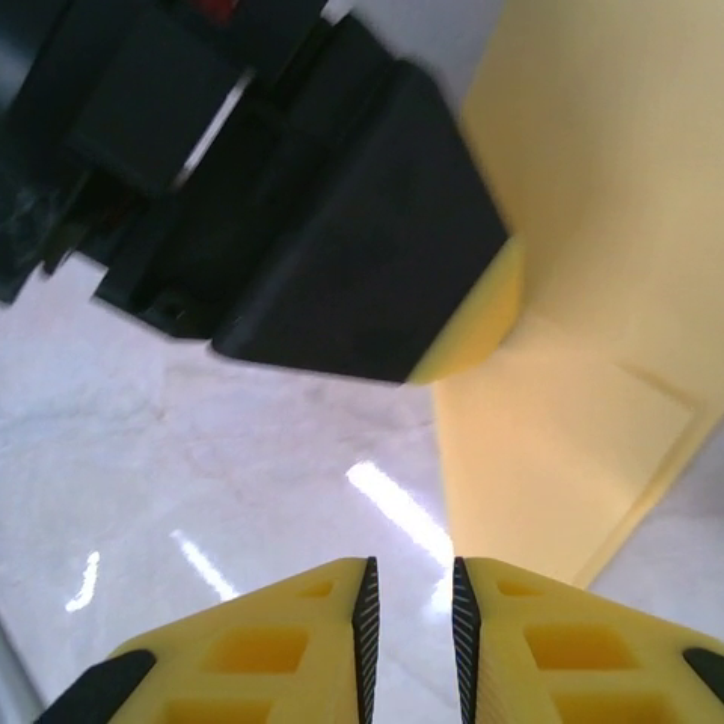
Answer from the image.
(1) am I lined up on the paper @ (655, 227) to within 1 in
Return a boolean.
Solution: False
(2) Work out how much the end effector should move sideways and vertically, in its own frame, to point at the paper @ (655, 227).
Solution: Right 2.2 in / up 1.6 in
